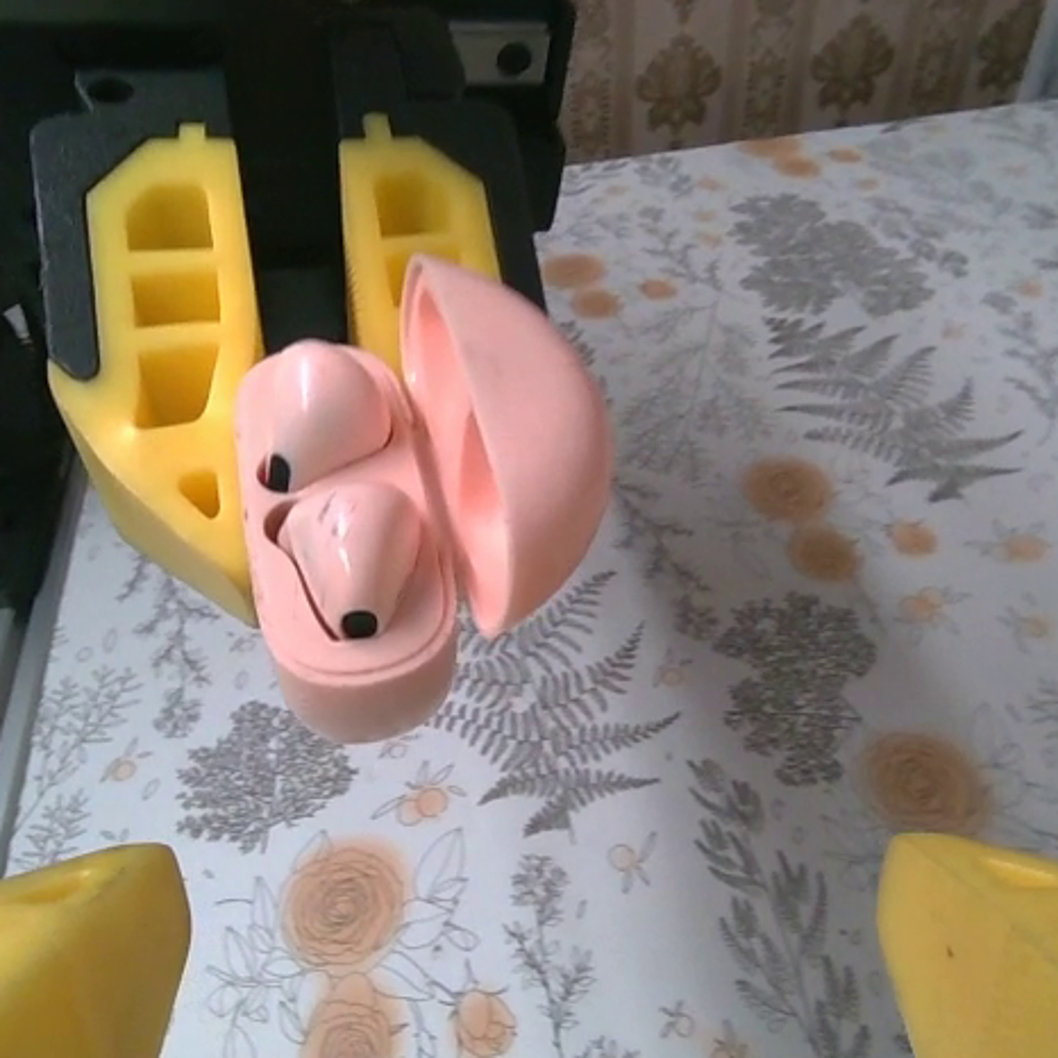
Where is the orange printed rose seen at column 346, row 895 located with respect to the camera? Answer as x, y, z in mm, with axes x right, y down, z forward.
(-56, 113, 283)
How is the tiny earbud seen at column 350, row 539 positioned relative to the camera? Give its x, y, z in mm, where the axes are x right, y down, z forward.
(-16, 0, 85)
